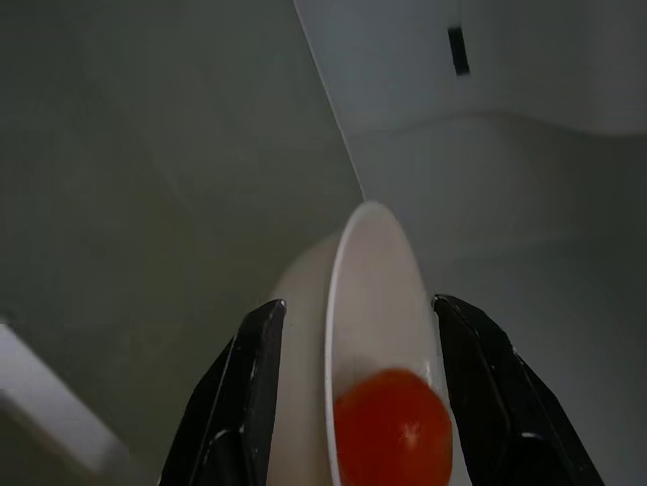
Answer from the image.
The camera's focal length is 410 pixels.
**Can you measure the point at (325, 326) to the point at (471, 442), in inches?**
1.8 inches

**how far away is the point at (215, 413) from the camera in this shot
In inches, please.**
2.8 inches

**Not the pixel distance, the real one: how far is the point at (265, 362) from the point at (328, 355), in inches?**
1.1 inches

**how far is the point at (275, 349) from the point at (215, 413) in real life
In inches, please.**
1.0 inches

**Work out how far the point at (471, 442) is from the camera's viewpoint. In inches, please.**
3.1 inches

